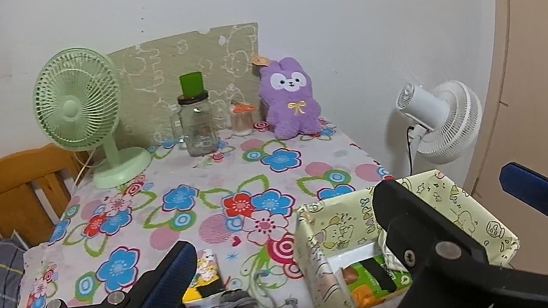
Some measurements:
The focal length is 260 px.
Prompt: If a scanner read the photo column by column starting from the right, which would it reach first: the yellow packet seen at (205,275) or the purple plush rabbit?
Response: the purple plush rabbit

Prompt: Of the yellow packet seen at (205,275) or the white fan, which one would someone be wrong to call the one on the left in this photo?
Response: the white fan

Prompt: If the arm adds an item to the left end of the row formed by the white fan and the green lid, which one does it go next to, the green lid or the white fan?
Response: the green lid

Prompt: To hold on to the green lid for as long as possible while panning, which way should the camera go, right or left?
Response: left

